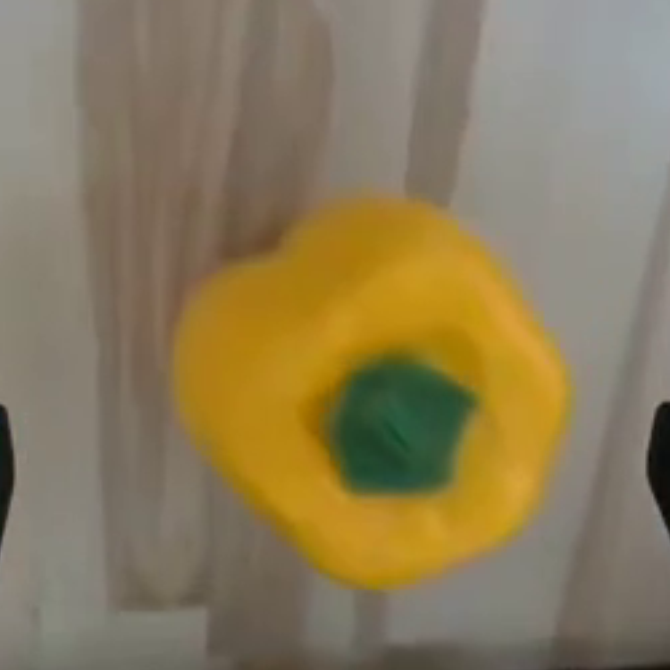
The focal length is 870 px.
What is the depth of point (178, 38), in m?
0.213
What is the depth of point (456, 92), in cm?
23.5
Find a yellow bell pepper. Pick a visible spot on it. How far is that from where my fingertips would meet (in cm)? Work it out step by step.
Where the fingertips would meet: pixel (333, 450), depth ≈ 11.0 cm
Yellow bell pepper: pixel (373, 389), depth ≈ 17.0 cm
Ahead = object depth - fingertip depth = 17.0 - 11.0 = 6.0 cm
Right of the fingertips ≈ 1.4 cm
Down from the fingertips ≈ -0.1 cm
Total distance = sqrt(ahead^2 + right^2 + down^2) = sqrt(6.0^2 + 1.4^2 + (-0.1)^2) = 6.2 cm
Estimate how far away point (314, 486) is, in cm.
17.5
